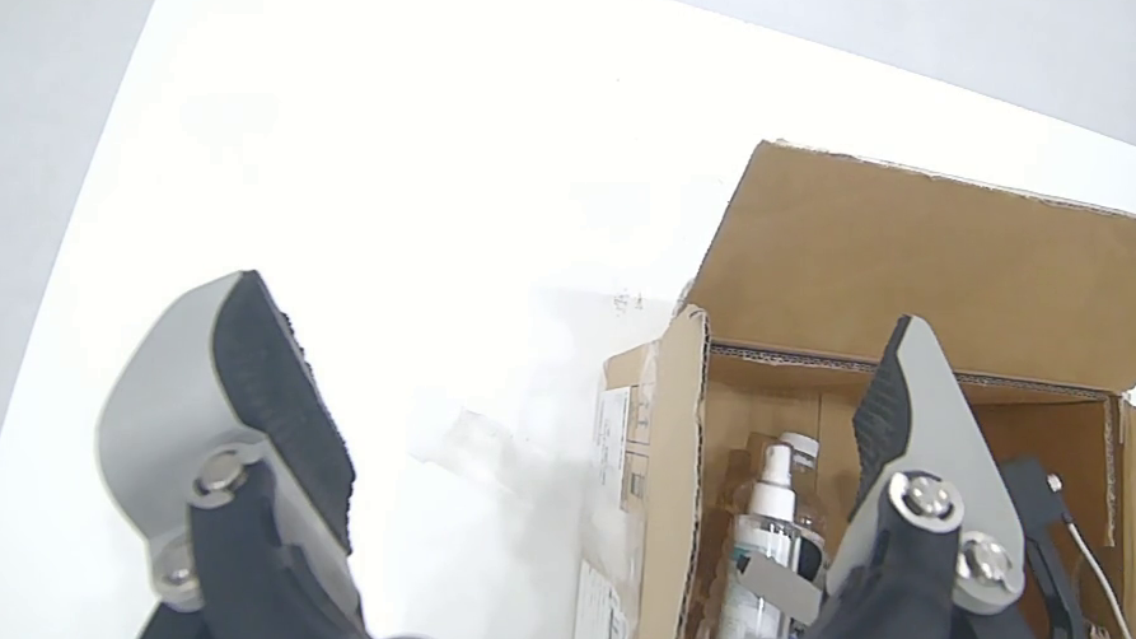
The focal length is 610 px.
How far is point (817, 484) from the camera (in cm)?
48.2
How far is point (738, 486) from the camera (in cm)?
44.6
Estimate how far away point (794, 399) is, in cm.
48.9
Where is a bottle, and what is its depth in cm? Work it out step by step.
Location: (765, 526)
Edges: (732, 540), (798, 548)
Size in pixels = sqrt((798 - 732)**2 + (548 - 540)**2) = 66 px
Physical size ~ 4.5 cm
Distance from the camera = focal length * physical size / size in pixels = 610 * 4.5 / 66 = 41.6 cm
